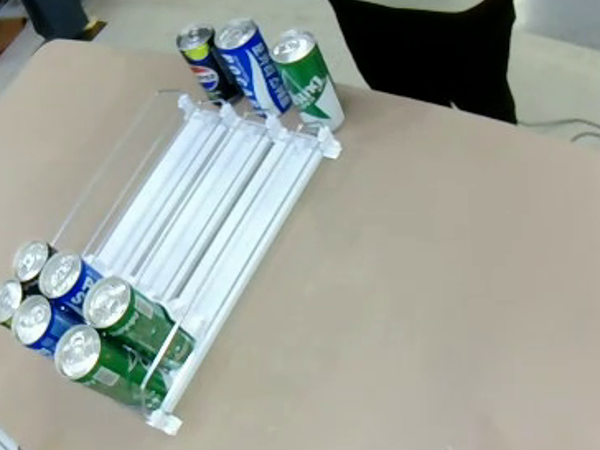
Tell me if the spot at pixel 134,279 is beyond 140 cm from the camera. No.
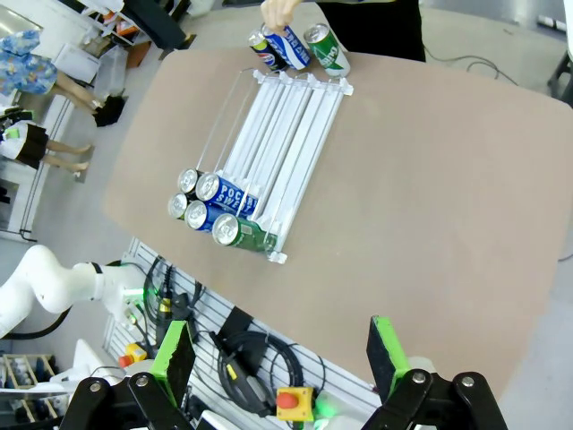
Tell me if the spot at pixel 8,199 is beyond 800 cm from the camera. No.
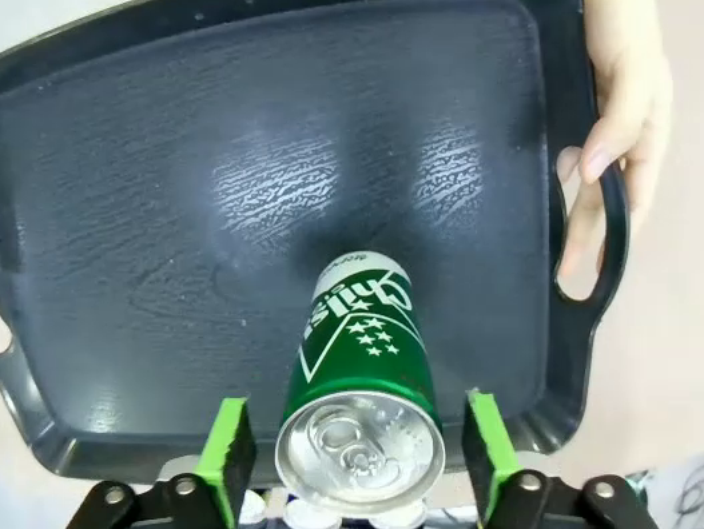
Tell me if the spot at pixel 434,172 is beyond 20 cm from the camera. Yes.
